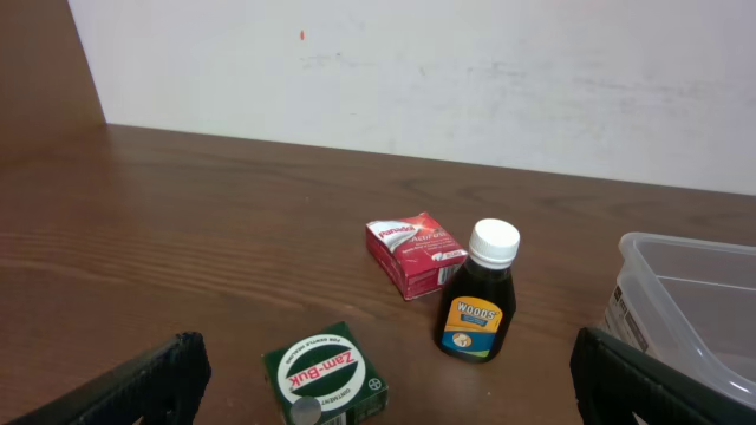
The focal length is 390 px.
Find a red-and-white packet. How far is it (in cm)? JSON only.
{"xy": [418, 253], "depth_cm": 34.4}
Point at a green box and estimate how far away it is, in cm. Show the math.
Location: (319, 370)
Edge pixels: (279, 402), (370, 363)
Span in the image = √((370 − 279)² + (402 − 363)²) = 99 px
True span ≈ 6.1 cm
Depth = focal length × true span ÷ span in the image = 390 × 6.1 ÷ 99 = 24.0 cm
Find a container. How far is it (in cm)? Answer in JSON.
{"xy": [680, 320], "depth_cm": 20.2}
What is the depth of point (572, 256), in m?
0.42
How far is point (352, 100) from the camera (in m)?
0.58
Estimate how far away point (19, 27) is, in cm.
50.4
